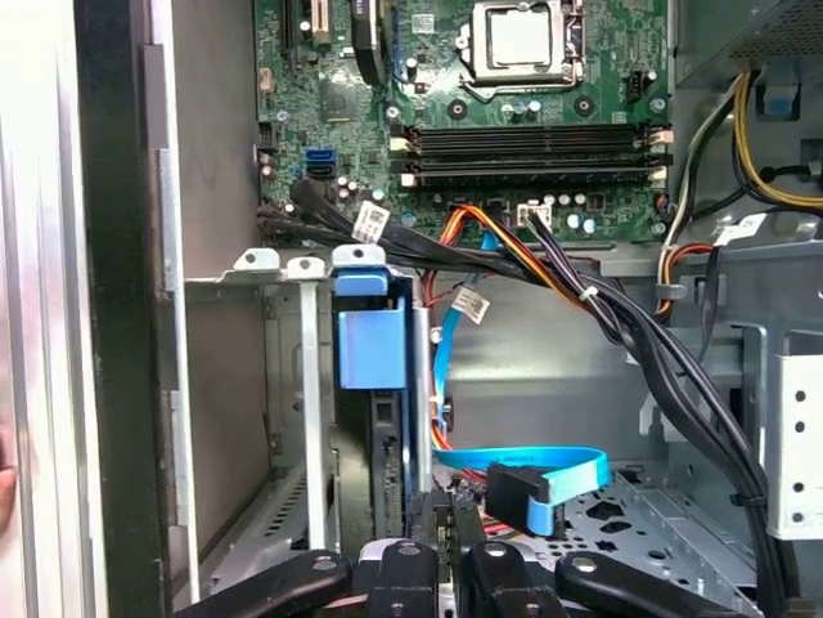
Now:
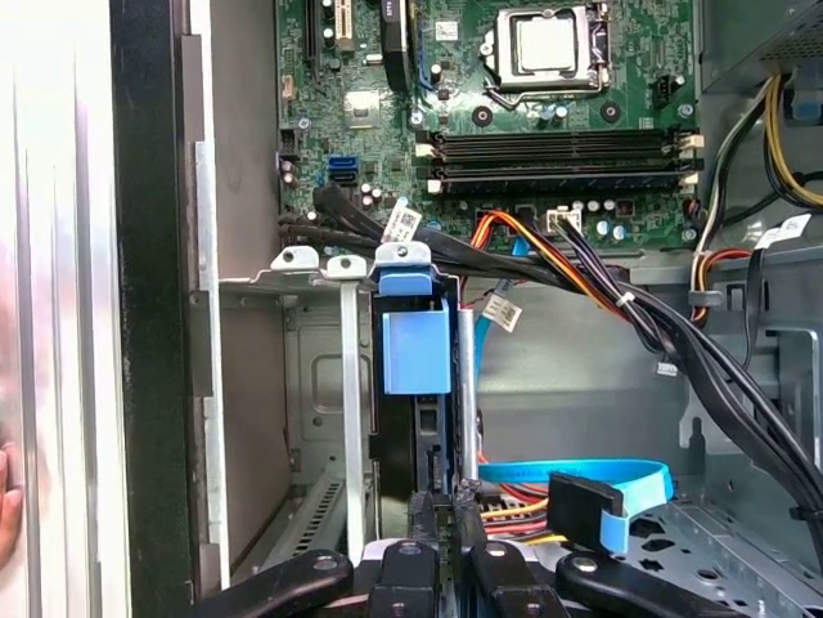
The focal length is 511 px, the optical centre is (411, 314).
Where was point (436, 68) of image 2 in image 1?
[412, 62]
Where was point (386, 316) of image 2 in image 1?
[342, 314]
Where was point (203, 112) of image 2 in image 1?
[166, 120]
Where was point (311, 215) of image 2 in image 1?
[289, 207]
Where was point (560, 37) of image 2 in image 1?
[534, 31]
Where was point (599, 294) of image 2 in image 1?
[563, 288]
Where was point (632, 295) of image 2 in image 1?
[595, 289]
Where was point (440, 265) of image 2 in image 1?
[406, 260]
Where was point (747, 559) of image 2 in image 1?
[693, 541]
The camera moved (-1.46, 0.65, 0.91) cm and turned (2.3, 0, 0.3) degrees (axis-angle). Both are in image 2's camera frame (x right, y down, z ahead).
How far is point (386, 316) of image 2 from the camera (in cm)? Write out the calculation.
In image 1: (342, 314)
Lens distortion: small
Without the rotation = (342, 314) rotated by (-2.3, 0, -0.3) degrees = (342, 335)
Disparity in x = 342 - 386 = -44 px
Pixels from centre = 342 - 411 = -69 px
Depth = (focal length * move right - pixels from centre * move ahead) / disparity = (511 * (-1.46) - (-69) * 0.91) / (-44) = (-746.06 - (-62.79)) / (-44) = -683.27 / (-44) = 15.5 cm
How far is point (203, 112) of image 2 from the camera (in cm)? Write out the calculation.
In image 1: (166, 120)
Lens distortion: small
Without the rotation = (166, 120) rotated by (-2.3, 0, -0.3) degrees = (169, 144)
Disparity in x = 169 - 203 = -34 px
Pixels from centre = 169 - 411 = -242 px
Depth = (focal length * move right - pixels from centre * move ahead) / disparity = (511 * (-1.46) - (-242) * 0.91) / (-34) = (-746.06 - (-220.22)) / (-34) = -525.84 / (-34) = 15.5 cm
